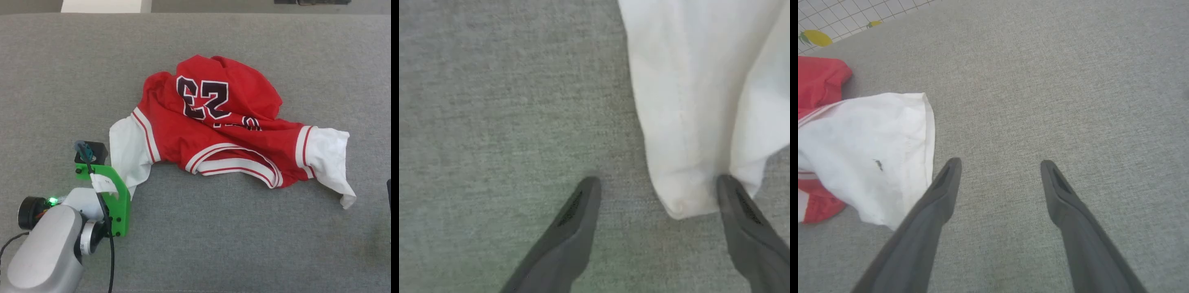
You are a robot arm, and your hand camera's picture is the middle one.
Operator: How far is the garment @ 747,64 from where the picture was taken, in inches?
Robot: 3.5 in.
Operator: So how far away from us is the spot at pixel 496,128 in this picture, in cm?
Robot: Estimated at 10.1 cm.
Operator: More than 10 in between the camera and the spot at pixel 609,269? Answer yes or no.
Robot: No.
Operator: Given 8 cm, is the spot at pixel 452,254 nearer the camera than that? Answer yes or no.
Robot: No.
